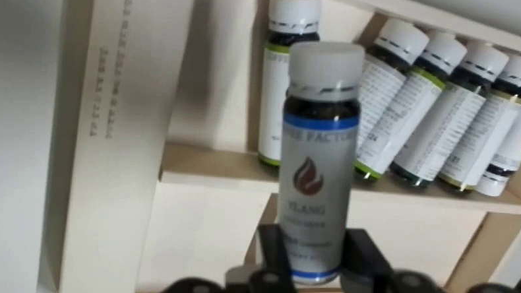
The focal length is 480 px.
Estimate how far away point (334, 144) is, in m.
0.14
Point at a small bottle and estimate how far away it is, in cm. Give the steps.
Location: (431, 70)
Edges: (364, 177), (452, 34)
Apparent span = √((452 - 364)² + (177 - 34)²) = 168 px
True span ≈ 7.9 cm
Depth = focal length · true span / apparent span = 480 · 7.9 / 168 = 22.6 cm
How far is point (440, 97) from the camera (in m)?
0.25
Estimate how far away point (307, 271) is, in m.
0.16
